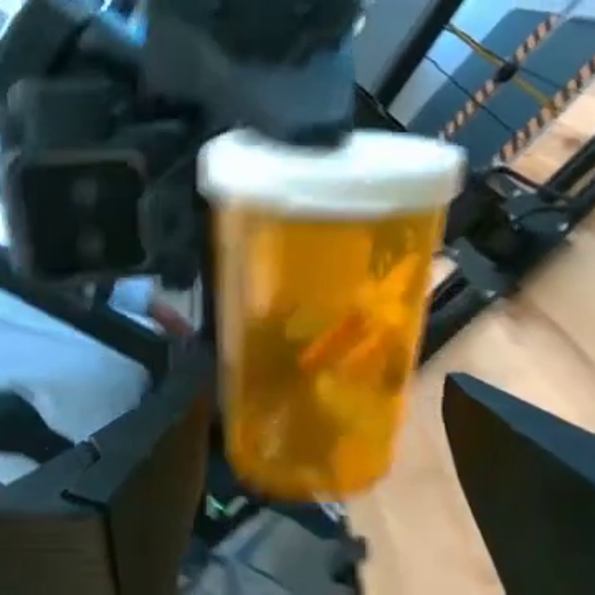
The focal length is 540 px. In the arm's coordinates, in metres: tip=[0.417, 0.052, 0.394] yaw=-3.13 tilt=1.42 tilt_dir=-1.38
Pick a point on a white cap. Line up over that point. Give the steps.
White cap: at (390, 172)
Where the gripper would land: (333, 393)
Gap right in the picture ~ 0.040 m
Gap up in the picture ~ -0.002 m
Picture right, in the arm's axes = (cos(yaw), sin(yaw)) = (cos(-3.13), sin(-3.13)) = (-1.000, -0.012)
Picture up, in the arm's axes = (-sin(yaw), cos(yaw)) = (0.012, -1.000)
Move = gap right * picture right + gap up * picture up = 0.040 * (-1.000, -0.012) + (-0.002) * (0.012, -1.000) = (-0.040, 0.002) m
Goal = tip + move = (0.417, 0.052) + (-0.040, 0.002) = (0.377, 0.054) m
Length of the move = sqrt((-0.040)**2 + 0.002**2) = 0.040 m
Lined up before the move (within 0.02 m)? 0.040 >= 0.02, so no
